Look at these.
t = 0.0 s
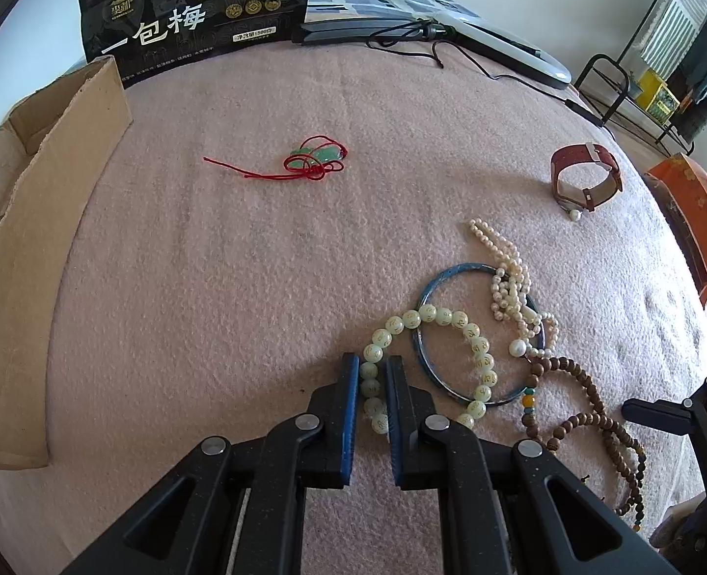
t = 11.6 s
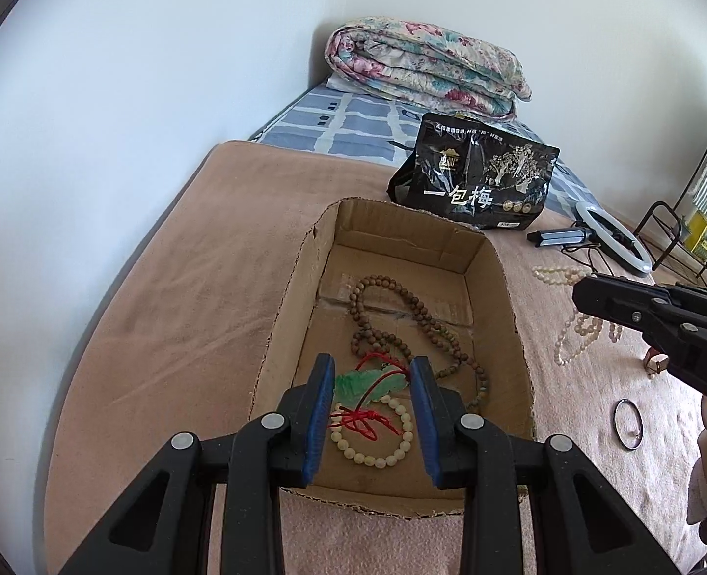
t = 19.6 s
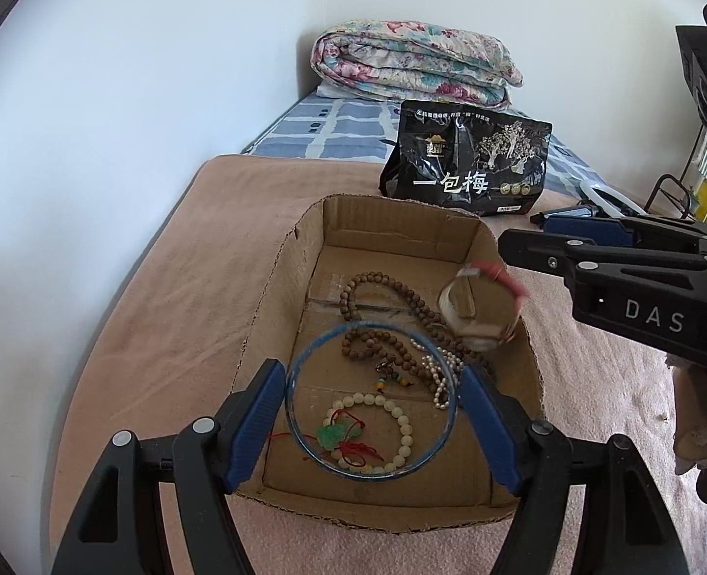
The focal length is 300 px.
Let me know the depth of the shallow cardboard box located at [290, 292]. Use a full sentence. The shallow cardboard box located at [290, 292] is at a depth of 0.237 metres.
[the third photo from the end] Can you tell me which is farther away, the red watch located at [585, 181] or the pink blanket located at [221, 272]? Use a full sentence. Of the red watch located at [585, 181] and the pink blanket located at [221, 272], the one with the larger depth is the red watch.
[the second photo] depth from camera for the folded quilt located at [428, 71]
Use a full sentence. The scene depth at the folded quilt located at [428, 71] is 0.810 metres.
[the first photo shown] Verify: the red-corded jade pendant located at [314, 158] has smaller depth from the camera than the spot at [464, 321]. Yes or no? No.
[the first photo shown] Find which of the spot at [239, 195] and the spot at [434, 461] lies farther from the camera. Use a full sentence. Comparing how far the spot at [239, 195] and the spot at [434, 461] are from the camera, the farther is the spot at [239, 195].
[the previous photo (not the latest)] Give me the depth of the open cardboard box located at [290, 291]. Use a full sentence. Measured from the camera, the open cardboard box located at [290, 291] is 0.208 metres away.
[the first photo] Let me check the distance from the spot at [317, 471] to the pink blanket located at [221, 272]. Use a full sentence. As the crow flies, the spot at [317, 471] to the pink blanket located at [221, 272] is 0.094 metres.
